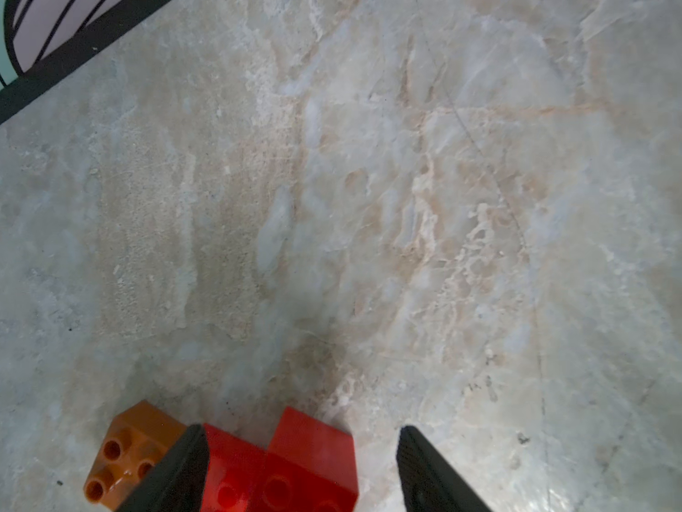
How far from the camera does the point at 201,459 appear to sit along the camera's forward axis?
0.08 m

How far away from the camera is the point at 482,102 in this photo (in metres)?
0.15

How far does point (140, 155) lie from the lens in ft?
0.48

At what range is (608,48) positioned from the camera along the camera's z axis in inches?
5.83

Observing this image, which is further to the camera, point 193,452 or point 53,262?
point 53,262

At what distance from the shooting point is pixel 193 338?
0.14 metres

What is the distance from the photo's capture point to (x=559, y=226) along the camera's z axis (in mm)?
142

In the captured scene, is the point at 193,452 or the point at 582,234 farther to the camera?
the point at 582,234

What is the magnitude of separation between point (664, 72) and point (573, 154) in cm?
4.7

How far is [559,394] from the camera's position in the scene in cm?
13.7

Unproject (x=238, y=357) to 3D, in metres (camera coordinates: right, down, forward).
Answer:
(-0.048, 0.044, 0.137)

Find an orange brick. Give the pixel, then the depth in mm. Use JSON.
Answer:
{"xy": [124, 454], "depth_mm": 114}

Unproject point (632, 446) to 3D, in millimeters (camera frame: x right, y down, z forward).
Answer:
(113, 70, 135)

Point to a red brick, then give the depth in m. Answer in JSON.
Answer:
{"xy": [294, 483], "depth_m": 0.098}

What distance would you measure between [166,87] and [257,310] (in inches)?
4.63

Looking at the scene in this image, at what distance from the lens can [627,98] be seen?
0.15 metres

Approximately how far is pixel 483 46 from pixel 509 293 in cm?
10.3

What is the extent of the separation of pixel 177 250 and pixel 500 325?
149 mm
